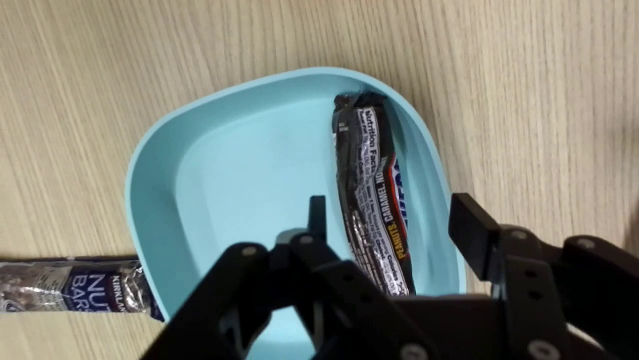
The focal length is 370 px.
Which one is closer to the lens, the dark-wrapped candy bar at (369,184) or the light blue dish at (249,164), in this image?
The dark-wrapped candy bar.
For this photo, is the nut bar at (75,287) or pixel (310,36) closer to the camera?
Pixel (310,36).
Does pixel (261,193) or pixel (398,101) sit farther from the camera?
Pixel (261,193).
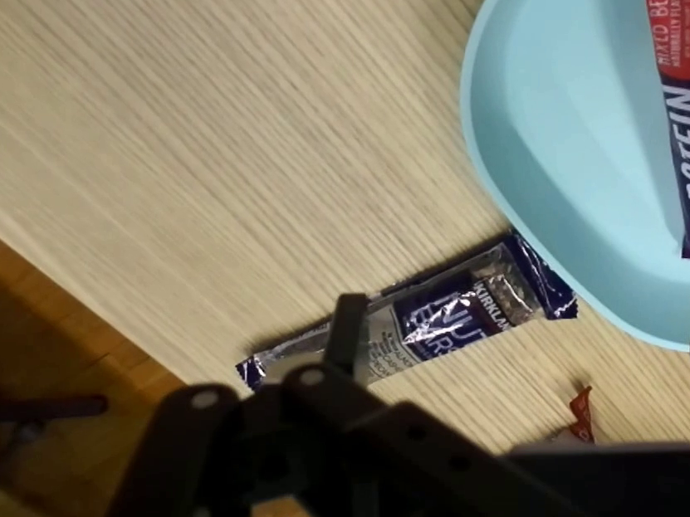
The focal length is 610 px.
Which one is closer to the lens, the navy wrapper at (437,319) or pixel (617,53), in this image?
Pixel (617,53).
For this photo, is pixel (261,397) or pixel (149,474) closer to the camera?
Pixel (149,474).
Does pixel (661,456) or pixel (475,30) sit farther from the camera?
Pixel (475,30).
